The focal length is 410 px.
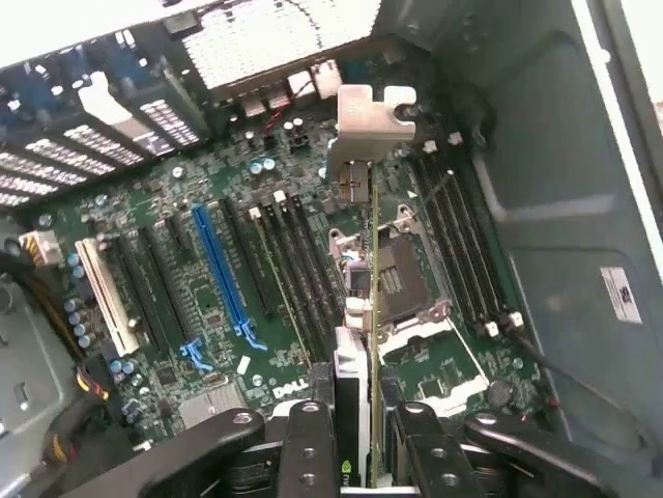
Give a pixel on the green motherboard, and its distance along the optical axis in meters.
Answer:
(167, 301), 0.295 meters

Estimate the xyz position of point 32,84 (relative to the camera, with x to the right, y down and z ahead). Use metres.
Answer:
(-0.128, -0.073, 0.173)

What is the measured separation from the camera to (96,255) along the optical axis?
28.5 cm

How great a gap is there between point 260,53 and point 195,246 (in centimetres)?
14.1

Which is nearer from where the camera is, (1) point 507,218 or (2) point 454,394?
(2) point 454,394

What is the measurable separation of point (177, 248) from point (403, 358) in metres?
0.188

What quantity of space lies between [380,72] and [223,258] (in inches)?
7.22

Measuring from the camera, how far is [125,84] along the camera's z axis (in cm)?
19.0

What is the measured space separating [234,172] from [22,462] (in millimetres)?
215

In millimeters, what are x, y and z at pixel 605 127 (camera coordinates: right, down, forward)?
(121, -56, 177)

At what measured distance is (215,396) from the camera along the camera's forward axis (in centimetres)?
29.6

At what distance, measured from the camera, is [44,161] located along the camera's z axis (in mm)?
224

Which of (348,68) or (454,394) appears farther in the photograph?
(348,68)

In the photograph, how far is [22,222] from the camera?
0.289 meters

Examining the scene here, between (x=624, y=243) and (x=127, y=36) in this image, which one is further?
(x=624, y=243)

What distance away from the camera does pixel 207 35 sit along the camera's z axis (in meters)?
0.202

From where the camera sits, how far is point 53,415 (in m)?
0.255

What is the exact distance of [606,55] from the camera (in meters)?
0.167
